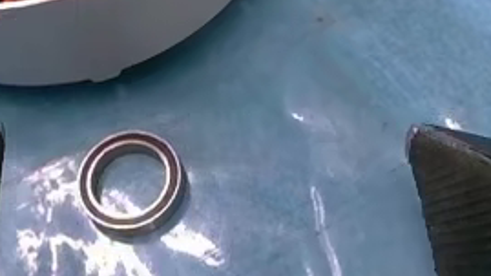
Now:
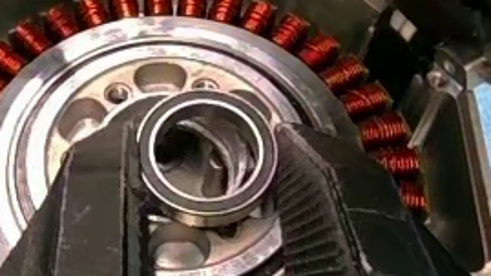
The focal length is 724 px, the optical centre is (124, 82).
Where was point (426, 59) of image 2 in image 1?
out of view
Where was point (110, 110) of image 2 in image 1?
out of view
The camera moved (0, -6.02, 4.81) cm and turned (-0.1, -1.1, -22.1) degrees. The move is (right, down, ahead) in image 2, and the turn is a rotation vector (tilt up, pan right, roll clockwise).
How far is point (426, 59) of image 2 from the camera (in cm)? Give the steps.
Same point in image 1: out of view, so can't triangulate
Depth by eye ≈ 11.3 cm
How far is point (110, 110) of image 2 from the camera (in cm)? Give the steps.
Same point in image 1: out of view, so can't triangulate
Depth by eye ≈ 11.3 cm
